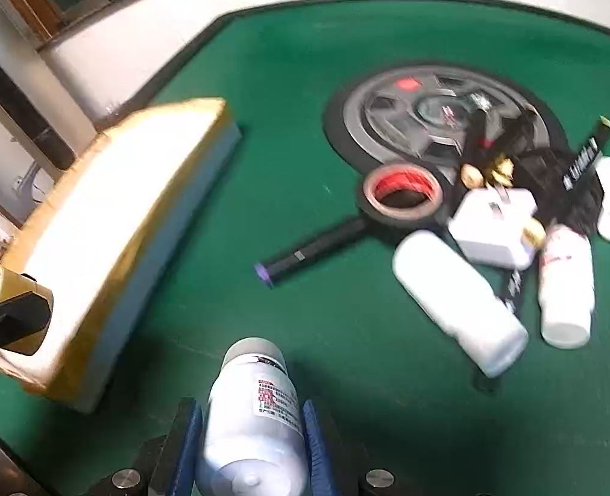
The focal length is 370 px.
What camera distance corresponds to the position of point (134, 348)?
215 millimetres

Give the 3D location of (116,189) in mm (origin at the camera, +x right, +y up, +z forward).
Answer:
(-180, 63, 327)

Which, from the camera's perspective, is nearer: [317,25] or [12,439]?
[12,439]

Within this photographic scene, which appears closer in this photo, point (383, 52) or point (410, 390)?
point (410, 390)

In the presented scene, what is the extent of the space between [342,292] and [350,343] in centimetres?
3.2

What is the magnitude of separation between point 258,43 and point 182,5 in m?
0.983

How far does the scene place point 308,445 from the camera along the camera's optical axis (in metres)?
0.098

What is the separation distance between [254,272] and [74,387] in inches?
5.30

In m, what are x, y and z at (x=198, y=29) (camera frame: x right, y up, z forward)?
(-0.368, 0.875, 1.232)

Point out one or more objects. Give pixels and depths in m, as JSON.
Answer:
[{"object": "tape roll", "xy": [404, 190], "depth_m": 0.215}, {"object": "white pill bottle", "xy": [254, 439], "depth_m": 0.086}, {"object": "green table", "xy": [515, 450], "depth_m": 0.137}, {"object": "white charger", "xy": [492, 222], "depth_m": 0.179}, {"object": "tin", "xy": [21, 284], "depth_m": 0.148}]

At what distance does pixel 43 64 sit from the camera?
50.78 inches

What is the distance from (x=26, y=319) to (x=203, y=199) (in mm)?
177

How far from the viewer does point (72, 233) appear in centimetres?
30.6

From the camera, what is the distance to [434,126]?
28.7 cm

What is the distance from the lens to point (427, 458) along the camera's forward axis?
0.146 m

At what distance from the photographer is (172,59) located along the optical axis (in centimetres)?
55.8

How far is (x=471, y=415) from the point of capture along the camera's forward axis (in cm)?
15.3

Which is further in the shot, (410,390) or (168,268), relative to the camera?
(168,268)
